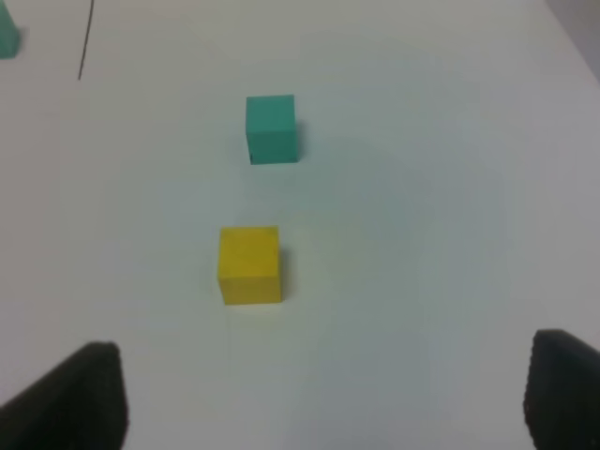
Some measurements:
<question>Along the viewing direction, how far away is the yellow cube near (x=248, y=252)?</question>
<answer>around 0.369 m</answer>
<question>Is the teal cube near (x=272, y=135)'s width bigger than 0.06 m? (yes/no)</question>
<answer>no</answer>
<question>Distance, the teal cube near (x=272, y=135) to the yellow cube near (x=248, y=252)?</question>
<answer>around 0.110 m</answer>
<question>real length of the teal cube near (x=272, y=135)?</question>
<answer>around 0.052 m</answer>
